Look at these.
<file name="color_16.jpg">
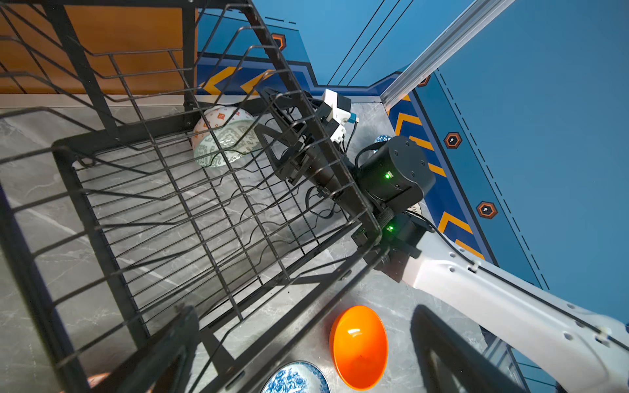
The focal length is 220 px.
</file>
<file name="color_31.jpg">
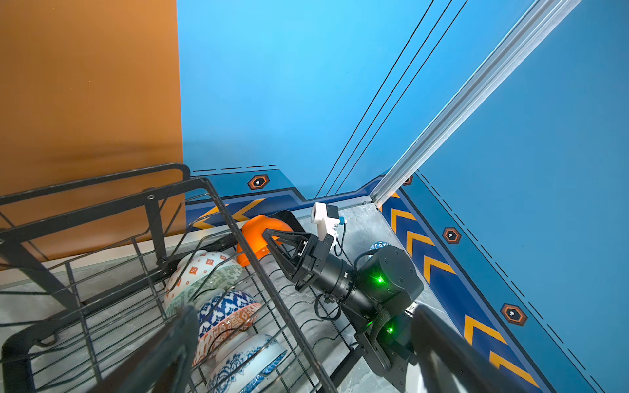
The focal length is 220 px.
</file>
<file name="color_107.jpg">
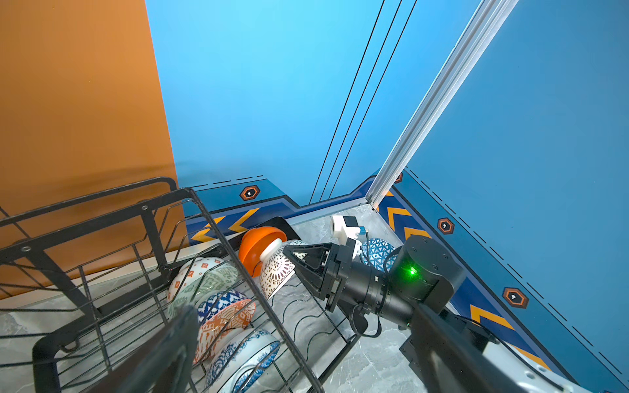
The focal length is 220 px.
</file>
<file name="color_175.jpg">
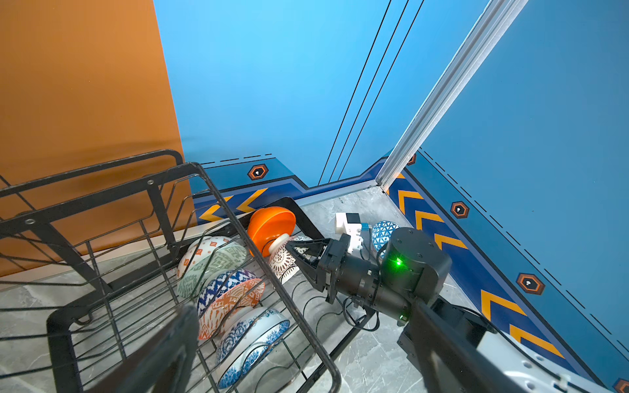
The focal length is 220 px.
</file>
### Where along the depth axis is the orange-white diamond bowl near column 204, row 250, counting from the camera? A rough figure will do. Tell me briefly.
13 inches.

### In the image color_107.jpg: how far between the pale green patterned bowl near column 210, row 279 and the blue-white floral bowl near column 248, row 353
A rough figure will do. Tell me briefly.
approx 5 inches

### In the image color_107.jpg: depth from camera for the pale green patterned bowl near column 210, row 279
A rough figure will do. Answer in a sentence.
Its depth is about 14 inches.

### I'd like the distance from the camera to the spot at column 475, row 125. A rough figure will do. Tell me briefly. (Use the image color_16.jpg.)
23 inches or so.

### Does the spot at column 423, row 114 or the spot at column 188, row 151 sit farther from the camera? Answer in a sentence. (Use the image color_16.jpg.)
I'd go with the spot at column 423, row 114.

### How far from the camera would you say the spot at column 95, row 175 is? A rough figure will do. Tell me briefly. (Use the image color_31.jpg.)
Estimated at 11 inches.

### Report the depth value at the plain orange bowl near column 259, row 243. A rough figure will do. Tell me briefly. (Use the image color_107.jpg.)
Somewhere near 17 inches.

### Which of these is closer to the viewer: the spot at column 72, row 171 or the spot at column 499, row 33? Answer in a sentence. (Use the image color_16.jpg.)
The nearer one is the spot at column 72, row 171.

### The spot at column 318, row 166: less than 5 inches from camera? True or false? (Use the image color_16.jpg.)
false

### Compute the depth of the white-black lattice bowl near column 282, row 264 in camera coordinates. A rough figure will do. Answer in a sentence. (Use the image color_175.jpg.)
I'd estimate 15 inches.

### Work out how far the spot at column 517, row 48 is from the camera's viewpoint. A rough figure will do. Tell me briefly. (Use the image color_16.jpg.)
19 inches, roughly.

